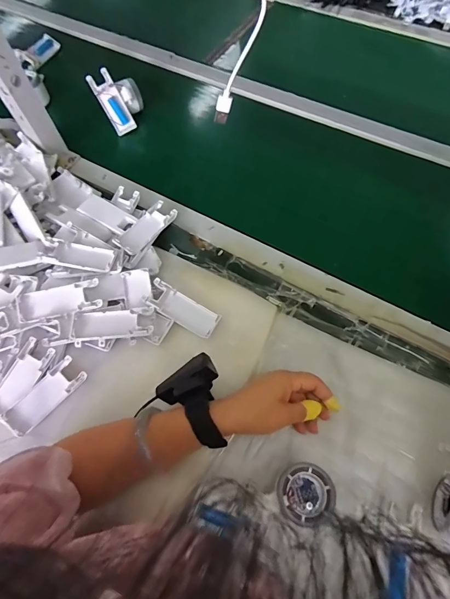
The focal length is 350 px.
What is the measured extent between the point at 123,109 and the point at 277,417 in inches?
24.26

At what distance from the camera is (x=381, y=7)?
0.828 metres

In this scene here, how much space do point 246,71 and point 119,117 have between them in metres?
0.289

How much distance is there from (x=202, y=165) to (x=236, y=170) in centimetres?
7.7

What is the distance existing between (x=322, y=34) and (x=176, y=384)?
787mm

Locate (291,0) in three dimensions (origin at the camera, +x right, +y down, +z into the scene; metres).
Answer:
(0.161, -0.727, 0.849)

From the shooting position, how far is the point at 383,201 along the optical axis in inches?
31.49

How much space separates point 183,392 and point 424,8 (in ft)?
3.222

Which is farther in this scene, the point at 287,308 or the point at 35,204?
the point at 35,204

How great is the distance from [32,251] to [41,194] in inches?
4.34

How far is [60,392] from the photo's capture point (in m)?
0.471

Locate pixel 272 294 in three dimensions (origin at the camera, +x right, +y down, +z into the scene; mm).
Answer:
(68, -7, 505)

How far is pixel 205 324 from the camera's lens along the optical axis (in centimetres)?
46.7

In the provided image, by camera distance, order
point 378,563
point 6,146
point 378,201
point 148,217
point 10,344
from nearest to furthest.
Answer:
1. point 378,563
2. point 10,344
3. point 148,217
4. point 6,146
5. point 378,201

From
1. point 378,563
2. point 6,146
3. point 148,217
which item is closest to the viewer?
point 378,563

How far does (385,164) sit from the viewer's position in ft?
2.524

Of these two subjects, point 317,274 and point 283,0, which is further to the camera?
point 283,0

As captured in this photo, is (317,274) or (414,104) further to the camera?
(414,104)

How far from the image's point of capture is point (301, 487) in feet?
1.178

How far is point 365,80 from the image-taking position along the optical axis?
0.733 meters

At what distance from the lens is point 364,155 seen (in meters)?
0.768

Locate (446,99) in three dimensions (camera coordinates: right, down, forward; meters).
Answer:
(0.448, -0.405, 0.706)

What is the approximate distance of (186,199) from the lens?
760 mm
